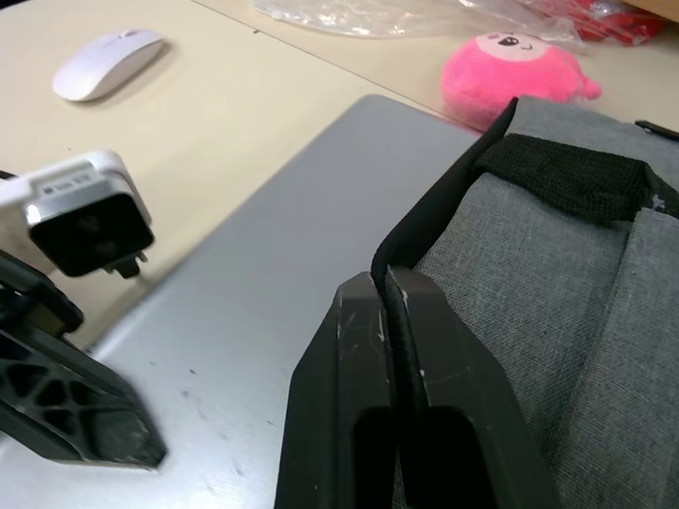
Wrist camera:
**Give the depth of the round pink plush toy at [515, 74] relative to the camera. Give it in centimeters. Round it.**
Approximately 26 centimeters.

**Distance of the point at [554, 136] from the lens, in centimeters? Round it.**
Estimated at 16 centimeters.

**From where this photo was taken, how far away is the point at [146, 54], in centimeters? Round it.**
Maybe 39 centimeters.

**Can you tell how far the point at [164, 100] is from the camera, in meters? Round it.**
Maybe 0.36 meters.

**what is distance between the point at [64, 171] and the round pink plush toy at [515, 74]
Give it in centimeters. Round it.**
~25 centimeters

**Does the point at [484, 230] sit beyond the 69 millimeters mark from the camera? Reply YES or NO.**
YES

